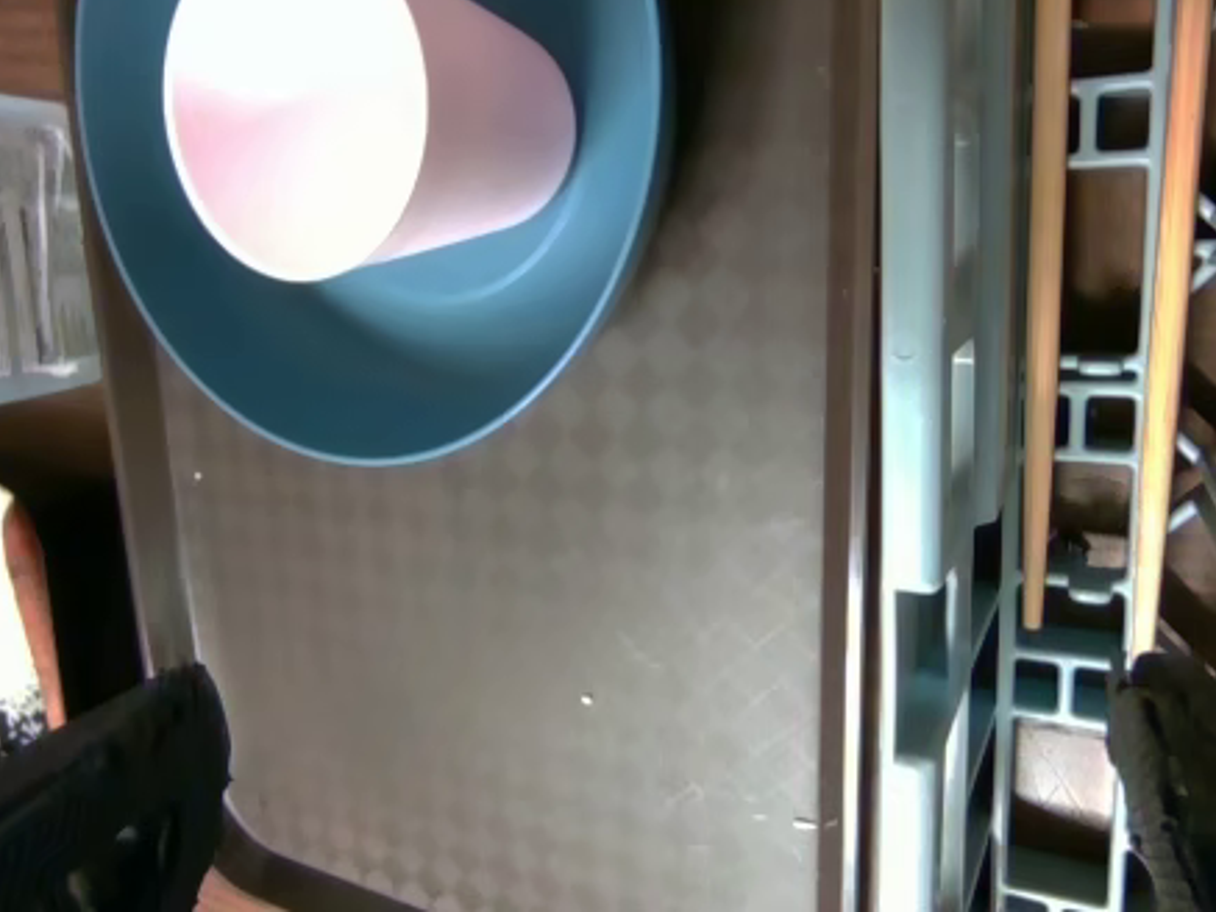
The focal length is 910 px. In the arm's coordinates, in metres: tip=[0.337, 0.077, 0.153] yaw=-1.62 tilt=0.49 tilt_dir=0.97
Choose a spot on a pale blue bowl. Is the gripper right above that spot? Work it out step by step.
Pale blue bowl: pixel (377, 365)
Spot straight below the gripper: (907, 441)
Gap right in the picture ≈ -0.167 m
Gap up in the picture ≈ 0.013 m
Picture right, in the arm's axes = (cos(yaw), sin(yaw)) = (cos(-1.62), sin(-1.62)) = (-0.049, -0.999)
Picture up, in the arm's axes = (-sin(yaw), cos(yaw)) = (0.999, -0.049)
Move = gap right * picture right + gap up * picture up = -0.167 * (-0.049, -0.999) + 0.013 * (0.999, -0.049) = (0.021, 0.166) m
Target = tip + move = (0.337, 0.077) + (0.021, 0.166) = (0.358, 0.243) m
Length of the move = sqrt(0.021^2 + 0.166^2) = 0.167 m
Lined up (within 0.02 m)? 0.167 >= 0.02, so no
